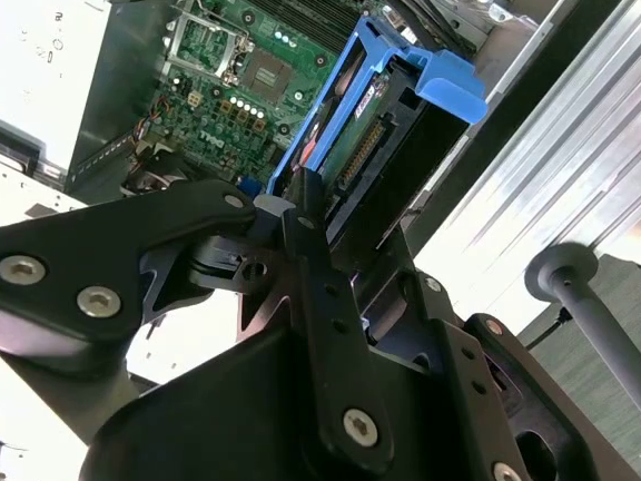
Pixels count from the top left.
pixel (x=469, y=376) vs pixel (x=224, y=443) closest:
pixel (x=224, y=443)
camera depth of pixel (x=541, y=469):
9 centimetres
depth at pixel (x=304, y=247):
10 centimetres
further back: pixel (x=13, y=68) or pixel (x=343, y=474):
pixel (x=13, y=68)
